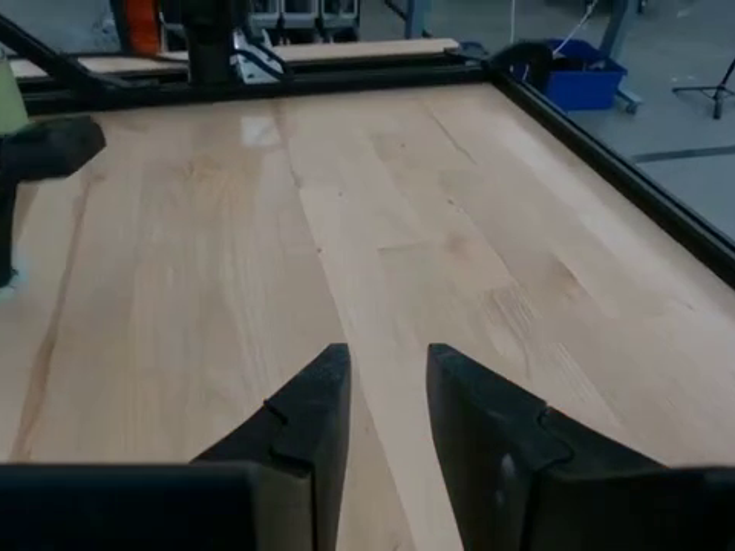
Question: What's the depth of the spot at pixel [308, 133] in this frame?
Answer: 21.2 inches.

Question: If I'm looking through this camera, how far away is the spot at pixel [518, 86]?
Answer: 24.6 inches.

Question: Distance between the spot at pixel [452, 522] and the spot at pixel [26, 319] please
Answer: 11.7 inches.

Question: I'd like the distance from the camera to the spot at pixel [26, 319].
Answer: 12.6 inches.

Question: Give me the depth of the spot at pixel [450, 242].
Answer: 16.2 inches.

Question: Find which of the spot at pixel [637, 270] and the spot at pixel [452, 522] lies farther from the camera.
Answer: The spot at pixel [637, 270].

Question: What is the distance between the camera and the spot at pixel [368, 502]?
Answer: 9.9 inches.

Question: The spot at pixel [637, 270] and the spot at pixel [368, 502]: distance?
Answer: 11.3 inches.

